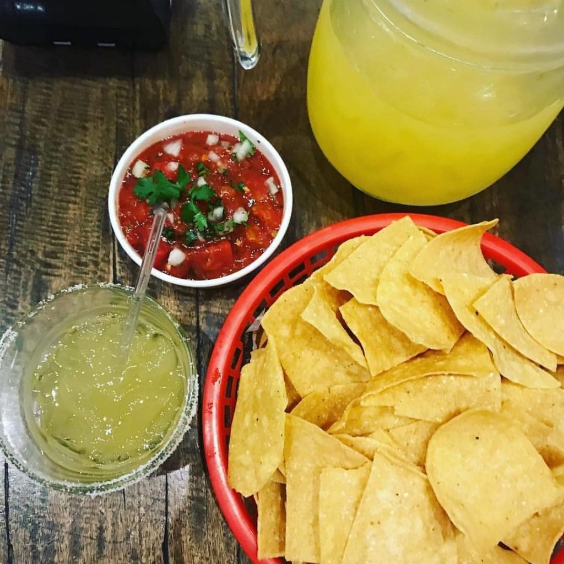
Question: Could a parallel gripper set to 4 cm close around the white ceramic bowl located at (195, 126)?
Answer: No.

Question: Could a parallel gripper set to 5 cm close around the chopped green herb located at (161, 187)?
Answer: Yes.

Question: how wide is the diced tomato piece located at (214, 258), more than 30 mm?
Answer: No.

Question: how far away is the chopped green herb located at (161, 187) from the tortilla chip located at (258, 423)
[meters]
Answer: 0.152 m

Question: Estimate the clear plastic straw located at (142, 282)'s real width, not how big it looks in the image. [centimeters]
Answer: 0.6 cm or so.

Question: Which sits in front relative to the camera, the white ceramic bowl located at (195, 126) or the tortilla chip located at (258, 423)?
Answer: Pretty sure it's the tortilla chip.

